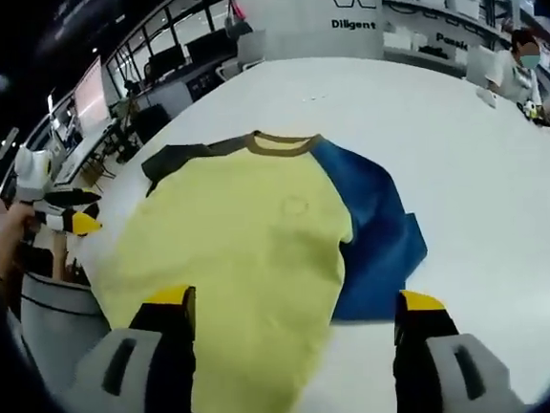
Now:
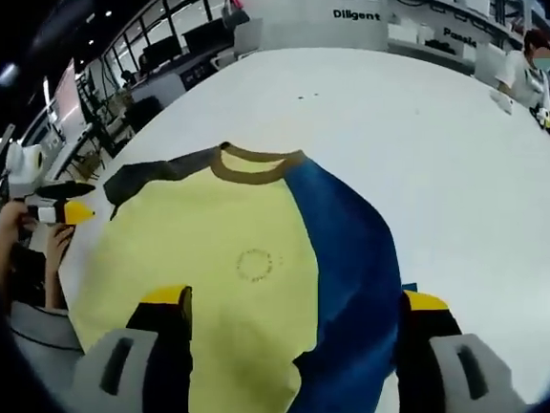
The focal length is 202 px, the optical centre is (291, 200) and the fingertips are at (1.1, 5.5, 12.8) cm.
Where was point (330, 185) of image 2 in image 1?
[348, 156]
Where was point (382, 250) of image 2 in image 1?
[388, 190]
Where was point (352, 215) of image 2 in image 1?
[365, 172]
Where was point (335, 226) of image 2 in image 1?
[356, 180]
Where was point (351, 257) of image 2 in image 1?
[368, 196]
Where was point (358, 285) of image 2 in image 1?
[376, 211]
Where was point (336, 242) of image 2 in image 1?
[356, 189]
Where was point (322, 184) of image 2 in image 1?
[341, 155]
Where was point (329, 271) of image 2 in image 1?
[354, 205]
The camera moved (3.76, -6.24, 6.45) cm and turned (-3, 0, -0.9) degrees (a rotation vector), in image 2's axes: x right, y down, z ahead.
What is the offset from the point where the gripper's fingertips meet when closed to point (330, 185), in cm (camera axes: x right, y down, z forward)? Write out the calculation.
In image 1: (348, 156)
Lens distortion: too large to triangulate
Estimated depth ≈ 20.9 cm
Right of the camera = (x - centre x) * depth / focal length = (330 - 291) * 20.9 / 202 = 4.0 cm
Down from the camera = (y - centre y) * depth / focal length = (185 - 200) * 20.9 / 202 = -1.6 cm
Offset = (right, down, depth) - fingertips = (4.0, -1.6, 20.9) - (1.1, 5.5, 12.8) = (2.9, -7.1, 8.1) cm
Between the fingers? no
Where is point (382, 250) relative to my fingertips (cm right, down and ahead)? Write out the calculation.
In image 1: (388, 190)
Lens distortion: too large to triangulate
Estimated depth ≈ 14.4 cm
Right of the camera ≈ 7.2 cm
Down from the camera ≈ 4.0 cm
Offset = (right, down, depth) - fingertips = (7.2, 4.0, 14.4) - (1.1, 5.5, 12.8) = (6.1, -1.5, 1.6) cm
Between the fingers? no
